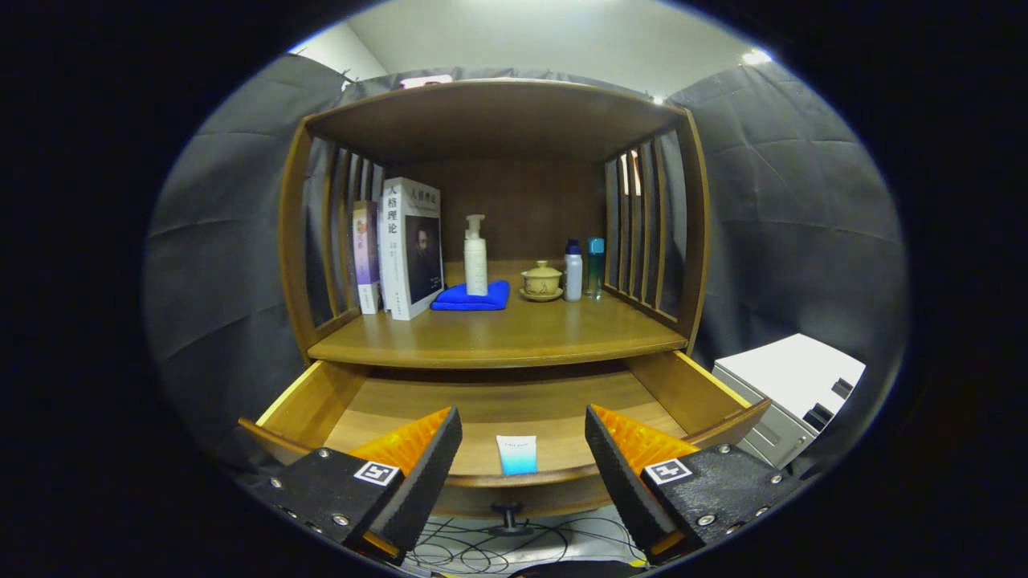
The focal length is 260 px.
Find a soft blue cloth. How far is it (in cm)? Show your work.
Position in the image: (454, 299)
Opposite edges: (438, 295), (508, 295)
Span in the image = 508 - 438 = 70 px
True span ≈ 13.4 cm
Depth = focal length · true span / span in the image = 260 · 13.4 / 70 = 49.8 cm
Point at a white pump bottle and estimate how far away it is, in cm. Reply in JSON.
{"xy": [476, 275], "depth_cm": 50.9}
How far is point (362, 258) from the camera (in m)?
0.405
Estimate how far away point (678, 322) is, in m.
0.331
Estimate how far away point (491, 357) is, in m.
0.291
